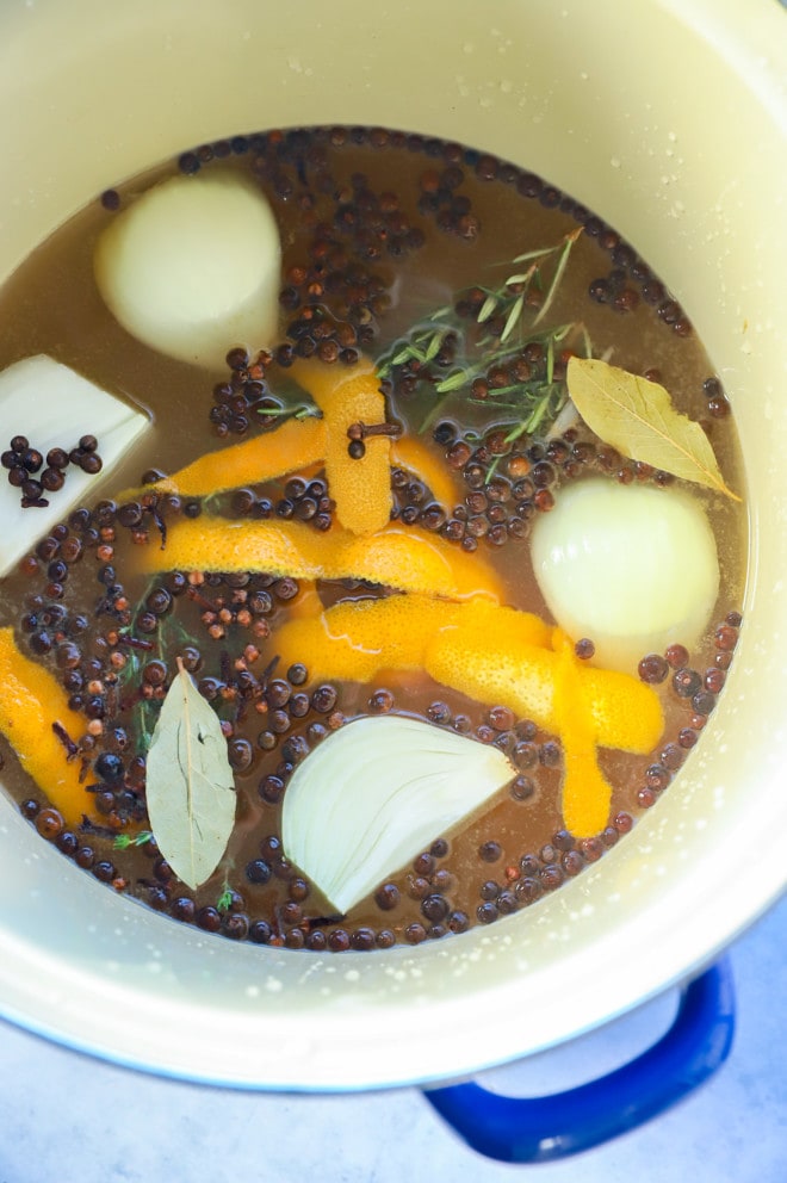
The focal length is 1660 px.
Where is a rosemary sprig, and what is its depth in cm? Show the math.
Position in the image: (497, 342)
Opposite edges: (421, 426), (581, 230)
Size in pixels = √((581 - 421)² + (426 - 230)²) = 253 px
Real size ≈ 8.2 cm
Distance = focal length × real size / size in pixels = 1660 × 8.2 / 253 = 53.8 cm
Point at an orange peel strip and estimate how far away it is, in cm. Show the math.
Position in the image: (322, 555)
Opposite edges: (150, 544), (497, 580)
Size in pixels = √((497 - 150)² + (580 - 544)²) = 349 px
Real size ≈ 11.3 cm
Distance = focal length × real size / size in pixels = 1660 × 11.3 / 349 = 53.7 cm
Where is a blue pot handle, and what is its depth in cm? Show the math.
Position in the image: (603, 1094)
Opposite edges: (472, 1146), (732, 1027)
Size in pixels = √((732 - 472)² + (1146 - 1027)²) = 286 px
Real size ≈ 8.1 cm
Distance = focal length × real size / size in pixels = 1660 × 8.1 / 286 = 47.0 cm
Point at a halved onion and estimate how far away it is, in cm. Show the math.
Position in the image: (193, 268)
Opposite edges: (181, 178), (210, 369)
Size in pixels = √((210 - 181)² + (369 - 178)²) = 193 px
Real size ≈ 6.2 cm
Distance = focal length × real size / size in pixels = 1660 × 6.2 / 193 = 53.3 cm
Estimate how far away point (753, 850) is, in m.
0.463
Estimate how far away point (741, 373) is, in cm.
52.9
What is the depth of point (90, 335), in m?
0.541
